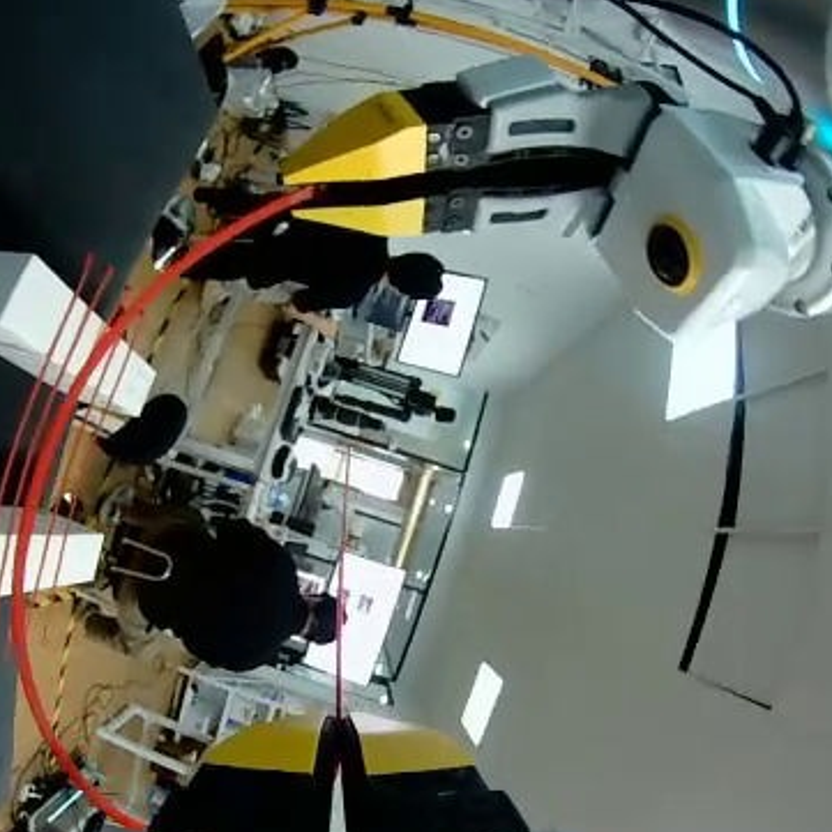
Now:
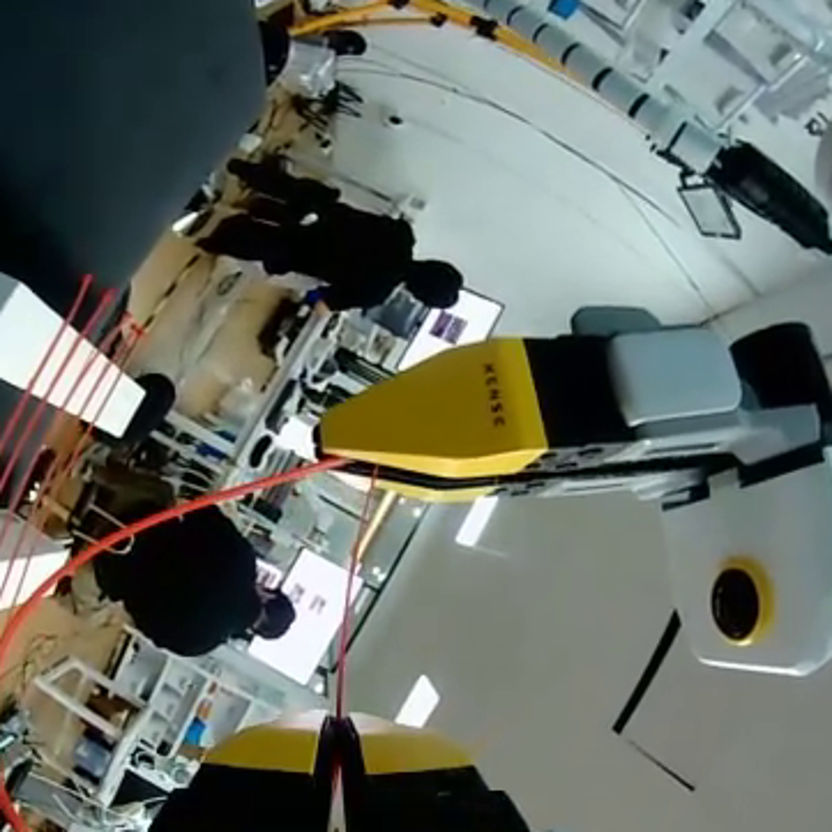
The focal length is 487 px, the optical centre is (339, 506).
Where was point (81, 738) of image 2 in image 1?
[154, 787]
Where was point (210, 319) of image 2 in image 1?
[209, 349]
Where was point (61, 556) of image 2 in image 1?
[95, 545]
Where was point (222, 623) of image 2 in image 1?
[269, 627]
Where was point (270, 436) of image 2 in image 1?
[288, 446]
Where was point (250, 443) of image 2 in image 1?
[269, 454]
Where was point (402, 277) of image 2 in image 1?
[382, 272]
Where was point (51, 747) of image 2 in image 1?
[125, 797]
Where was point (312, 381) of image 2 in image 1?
[318, 386]
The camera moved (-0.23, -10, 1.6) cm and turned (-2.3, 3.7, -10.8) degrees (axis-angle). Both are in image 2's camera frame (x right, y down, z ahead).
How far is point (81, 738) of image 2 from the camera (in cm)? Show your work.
Match in image 1: (154, 787)
Lens distortion: too large to triangulate
Depth by eye: about 433.4 cm
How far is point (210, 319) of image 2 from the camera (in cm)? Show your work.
Match in image 1: (209, 349)
Lens distortion: too large to triangulate
Depth by eye: about 247.3 cm
